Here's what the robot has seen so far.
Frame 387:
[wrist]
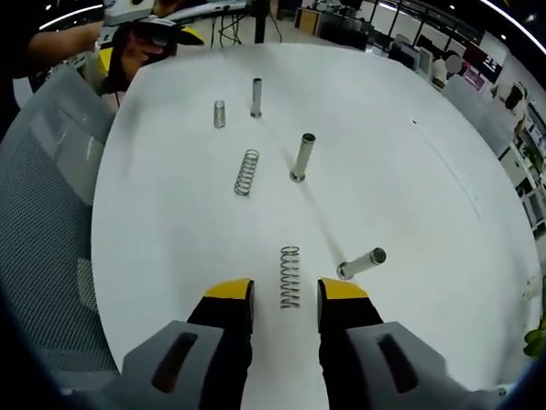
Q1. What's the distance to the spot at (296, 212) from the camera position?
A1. 183 millimeters

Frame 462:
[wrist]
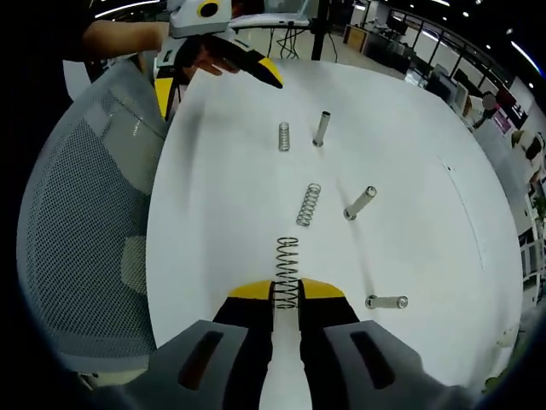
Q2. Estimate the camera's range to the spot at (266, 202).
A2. 210 millimeters

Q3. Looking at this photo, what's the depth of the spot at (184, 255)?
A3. 172 millimeters

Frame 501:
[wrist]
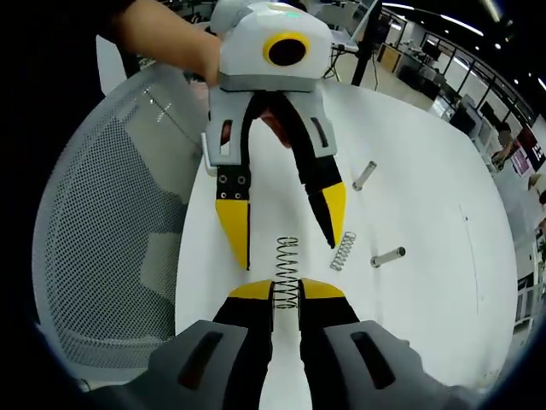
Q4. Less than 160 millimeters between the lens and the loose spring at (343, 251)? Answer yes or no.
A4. no

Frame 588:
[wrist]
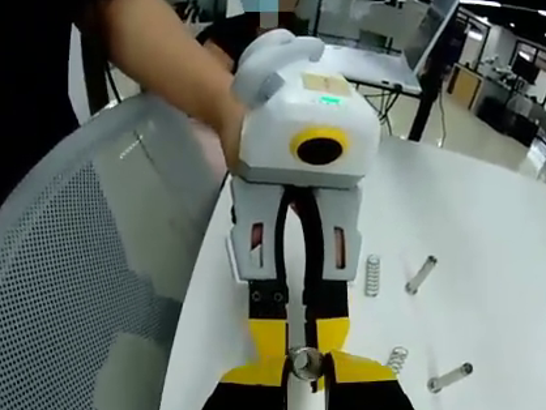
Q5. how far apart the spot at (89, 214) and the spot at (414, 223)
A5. 408 millimeters

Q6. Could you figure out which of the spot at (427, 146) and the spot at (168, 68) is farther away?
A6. the spot at (427, 146)

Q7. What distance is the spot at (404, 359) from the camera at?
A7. 215 millimeters

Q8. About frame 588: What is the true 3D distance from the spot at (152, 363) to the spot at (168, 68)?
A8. 273 millimeters

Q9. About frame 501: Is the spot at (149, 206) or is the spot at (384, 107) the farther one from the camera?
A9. the spot at (384, 107)

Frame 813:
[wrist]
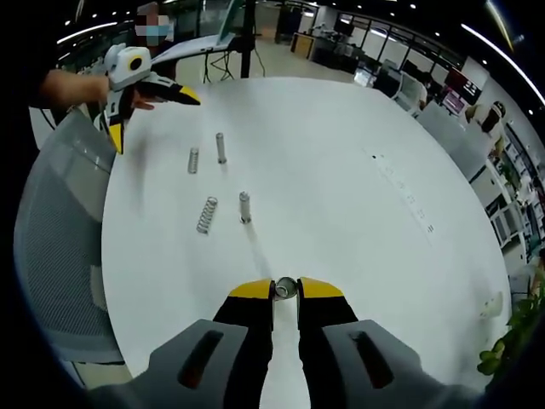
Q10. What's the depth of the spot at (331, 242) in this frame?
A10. 246 millimeters

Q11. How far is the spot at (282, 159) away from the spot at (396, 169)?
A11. 288 millimeters

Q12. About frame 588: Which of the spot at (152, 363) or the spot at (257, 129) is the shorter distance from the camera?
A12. the spot at (257, 129)

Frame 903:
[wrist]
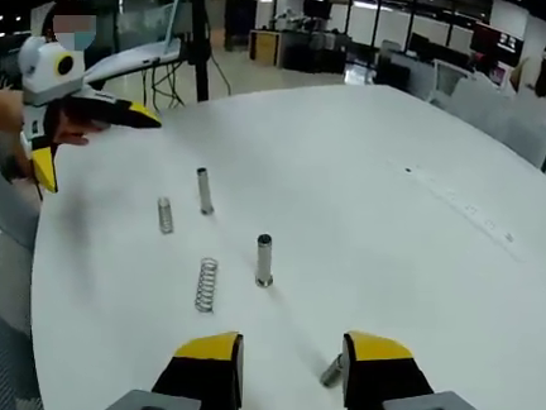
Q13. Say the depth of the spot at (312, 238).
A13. 291 millimeters

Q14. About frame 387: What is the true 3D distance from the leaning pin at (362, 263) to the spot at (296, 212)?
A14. 82 millimeters

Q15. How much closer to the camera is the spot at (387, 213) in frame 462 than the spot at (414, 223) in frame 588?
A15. 159 millimeters

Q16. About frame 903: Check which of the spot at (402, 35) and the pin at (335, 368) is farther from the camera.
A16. the spot at (402, 35)

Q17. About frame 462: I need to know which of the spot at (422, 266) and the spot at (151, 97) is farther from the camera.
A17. the spot at (151, 97)

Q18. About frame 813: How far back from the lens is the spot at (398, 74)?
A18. 2864 millimeters

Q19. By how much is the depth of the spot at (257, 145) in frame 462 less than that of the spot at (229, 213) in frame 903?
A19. 68 millimeters

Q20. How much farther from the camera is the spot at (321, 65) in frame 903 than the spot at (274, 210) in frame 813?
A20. 4676 millimeters

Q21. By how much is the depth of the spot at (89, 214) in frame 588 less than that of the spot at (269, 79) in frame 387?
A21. 113 millimeters

